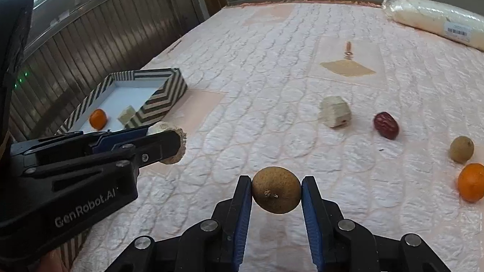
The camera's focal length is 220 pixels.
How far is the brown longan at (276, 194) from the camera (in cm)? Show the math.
Real span ~ 2.6 cm
Opposite edges: (276, 166), (276, 214)
Span in the image = 214 - 166 = 48 px
Distance from the camera = focal length * real span / span in the image = 220 * 2.6 / 48 = 11.9 cm
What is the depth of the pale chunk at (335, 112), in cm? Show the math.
Real span ~ 2.9 cm
Opposite edges: (335, 96), (335, 127)
Span in the image = 127 - 96 = 31 px
Distance from the camera = focal length * real span / span in the image = 220 * 2.9 / 31 = 20.6 cm
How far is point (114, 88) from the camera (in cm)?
37.3
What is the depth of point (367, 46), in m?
0.314
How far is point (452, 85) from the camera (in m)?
0.221
